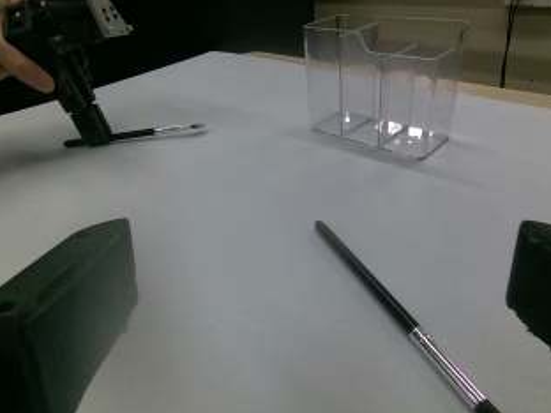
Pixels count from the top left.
### Hey, how wide's the organizer? Reply in plain English.
Just about 0.131m.

### Estimate the camera's range to the organizer. Reply in plain English.
0.301m.

